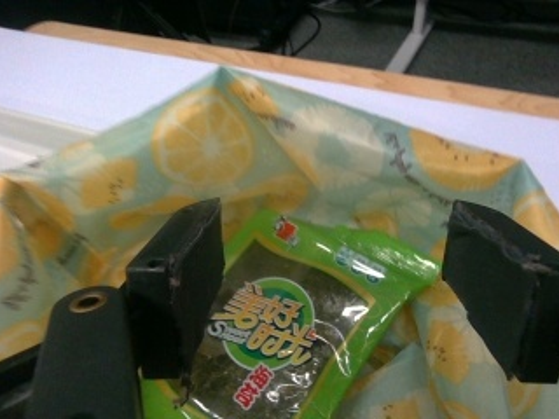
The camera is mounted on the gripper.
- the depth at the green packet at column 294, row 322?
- Approximately 19.7 cm.
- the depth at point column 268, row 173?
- Approximately 20.0 cm.
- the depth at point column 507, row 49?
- Approximately 140.2 cm.
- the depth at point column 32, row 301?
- Approximately 14.3 cm.
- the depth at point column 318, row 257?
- Approximately 21.5 cm.
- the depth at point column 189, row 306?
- Approximately 7.8 cm.
